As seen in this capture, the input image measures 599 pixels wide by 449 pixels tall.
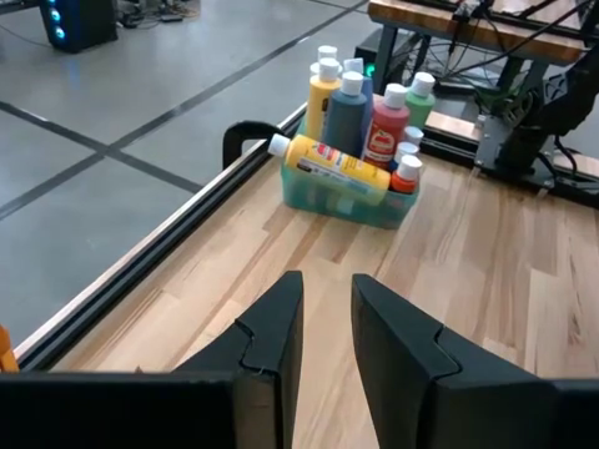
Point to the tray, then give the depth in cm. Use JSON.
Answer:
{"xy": [346, 188], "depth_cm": 53.0}

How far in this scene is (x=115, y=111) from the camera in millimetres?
2455

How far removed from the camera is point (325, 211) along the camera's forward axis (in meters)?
0.567

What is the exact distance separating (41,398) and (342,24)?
4810 mm

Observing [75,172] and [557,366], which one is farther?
[75,172]

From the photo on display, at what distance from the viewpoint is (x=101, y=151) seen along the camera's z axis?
2.130m

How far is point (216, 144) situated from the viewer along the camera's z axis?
90.20 inches

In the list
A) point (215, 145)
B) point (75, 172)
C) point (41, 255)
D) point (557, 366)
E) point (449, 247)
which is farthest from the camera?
point (215, 145)

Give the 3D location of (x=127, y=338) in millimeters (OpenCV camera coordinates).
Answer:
(-171, 114, 397)

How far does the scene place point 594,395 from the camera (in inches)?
1.38

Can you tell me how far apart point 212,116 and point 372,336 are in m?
2.598

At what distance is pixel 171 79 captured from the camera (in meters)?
2.887

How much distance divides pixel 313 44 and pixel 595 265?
11.956 ft

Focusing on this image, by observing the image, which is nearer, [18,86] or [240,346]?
[240,346]

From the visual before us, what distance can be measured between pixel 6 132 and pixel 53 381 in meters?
2.705

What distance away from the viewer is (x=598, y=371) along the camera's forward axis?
1.411 feet

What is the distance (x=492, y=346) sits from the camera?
0.440 m

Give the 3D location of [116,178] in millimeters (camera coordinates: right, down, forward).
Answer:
(-896, -223, 1959)
